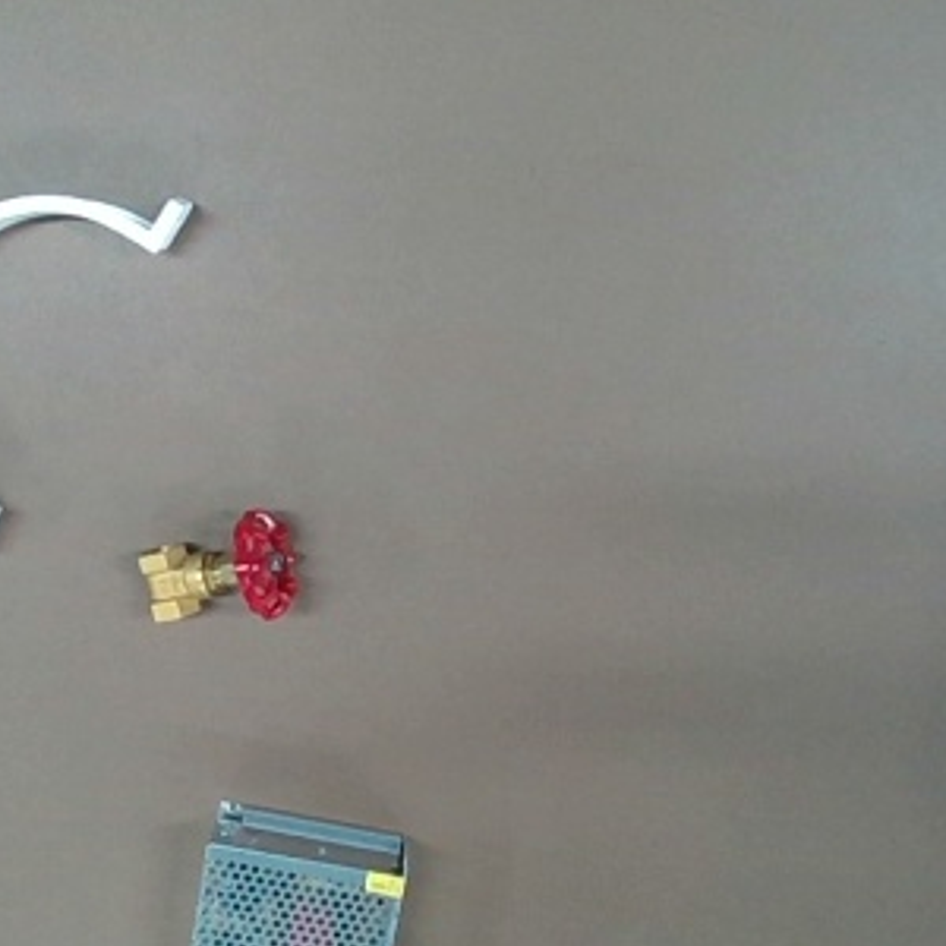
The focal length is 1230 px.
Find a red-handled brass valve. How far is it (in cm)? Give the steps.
Pixel: (260, 562)
Endpoints: (140, 569), (294, 564)
Size in pixels = √((294 - 140)² + (569 - 564)²) = 154 px
Actual size ≈ 7.5 cm
Distance = focal length · actual size / size in pixels = 1230 · 7.5 / 154 = 59.9 cm
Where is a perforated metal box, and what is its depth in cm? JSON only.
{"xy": [301, 893], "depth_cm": 60.4}
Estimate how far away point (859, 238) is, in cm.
56.8
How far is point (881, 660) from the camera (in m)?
0.605
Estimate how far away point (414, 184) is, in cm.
57.2
